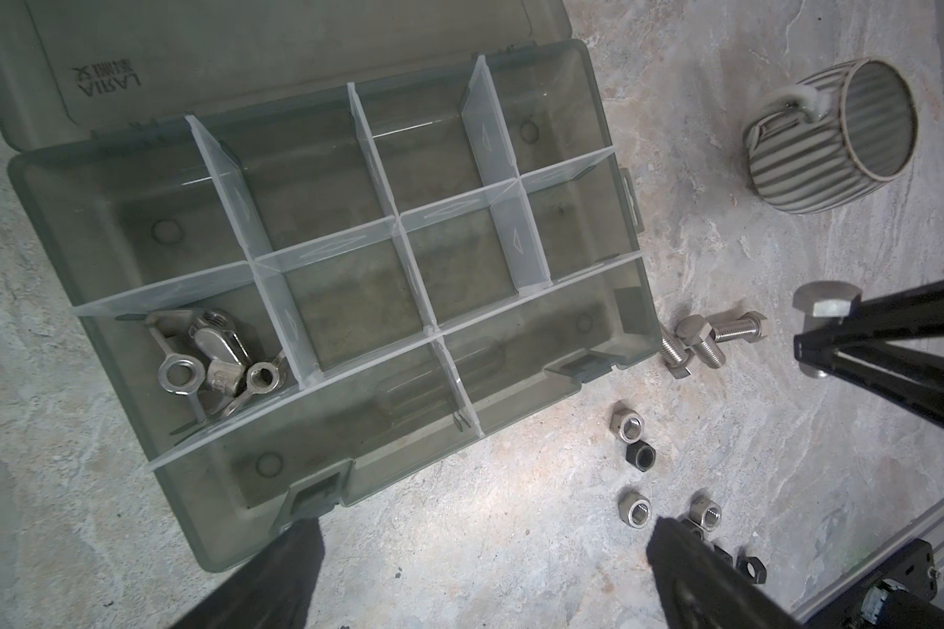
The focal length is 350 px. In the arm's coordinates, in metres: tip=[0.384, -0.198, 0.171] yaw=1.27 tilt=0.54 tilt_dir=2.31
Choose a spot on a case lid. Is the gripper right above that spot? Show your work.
Case lid: pixel (173, 62)
Where the gripper would land: (416, 409)
Offset right in the image: about -0.135 m
Offset up in the image: about 0.195 m
Image right, in the arm's axes = (cos(yaw), sin(yaw)) = (cos(1.27), sin(1.27)) = (0.296, 0.955)
Image up, in the arm's axes = (-sin(yaw), cos(yaw)) = (-0.955, 0.296)
Move = offset right * image right + offset up * image up = -0.135 * (0.296, 0.955) + 0.195 * (-0.955, 0.296) = (-0.226, -0.071) m
New position = tip + move = (0.384, -0.198) + (-0.226, -0.071) = (0.158, -0.269) m
Length of the move = sqrt((-0.226)^2 + (-0.071)^2) = 0.237 m
Lined up (within 0.02 m)? 0.237 >= 0.02, so no
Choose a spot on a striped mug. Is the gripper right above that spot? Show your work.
Striped mug: pixel (830, 132)
Where the gripper would land: (416, 409)
Offset right in the image: about 0.285 m
Offset up in the image: about 0.184 m
Image right, in the arm's axes = (cos(yaw), sin(yaw)) = (cos(1.27), sin(1.27)) = (0.296, 0.955)
Image up, in the arm's axes = (-sin(yaw), cos(yaw)) = (-0.955, 0.296)
Move = offset right * image right + offset up * image up = 0.285 * (0.296, 0.955) + 0.184 * (-0.955, 0.296) = (-0.091, 0.327) m
New position = tip + move = (0.384, -0.198) + (-0.091, 0.327) = (0.293, 0.129) m
Length of the move = sqrt((-0.091)^2 + 0.327^2) = 0.339 m
Lined up (within 0.02 m)? 0.339 >= 0.02, so no
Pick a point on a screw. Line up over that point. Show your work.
Screw: pixel (694, 328)
Where the gripper would land: (416, 409)
Offset right in the image: about 0.234 m
Offset up in the image: about 0.052 m
Image right, in the arm's axes = (cos(yaw), sin(yaw)) = (cos(1.27), sin(1.27)) = (0.296, 0.955)
Image up, in the arm's axes = (-sin(yaw), cos(yaw)) = (-0.955, 0.296)
Move = offset right * image right + offset up * image up = 0.234 * (0.296, 0.955) + 0.052 * (-0.955, 0.296) = (0.020, 0.239) m
New position = tip + move = (0.384, -0.198) + (0.020, 0.239) = (0.404, 0.041) m
Length of the move = sqrt(0.020^2 + 0.239^2) = 0.240 m
Lined up before the move (within 0.02 m)? 0.240 >= 0.02, so no
